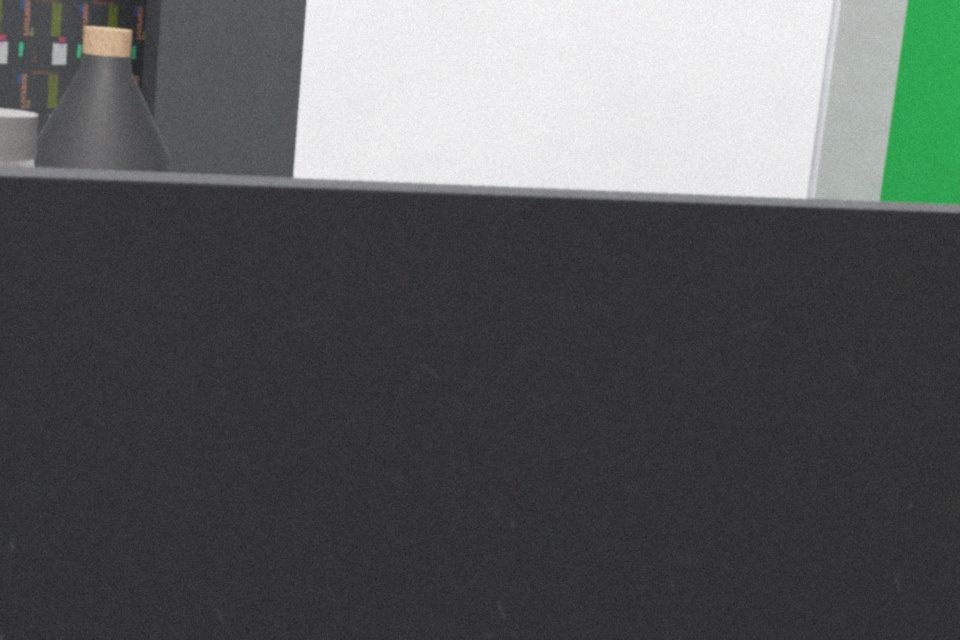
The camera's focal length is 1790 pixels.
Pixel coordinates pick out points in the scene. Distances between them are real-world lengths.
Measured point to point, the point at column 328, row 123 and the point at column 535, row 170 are 3.9 inches apart.
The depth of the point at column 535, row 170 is 32.2 inches.
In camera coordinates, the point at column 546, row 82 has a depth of 31.9 inches.
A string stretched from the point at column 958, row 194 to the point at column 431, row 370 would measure 76.3 inches.
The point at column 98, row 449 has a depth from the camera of 19.7 inches.
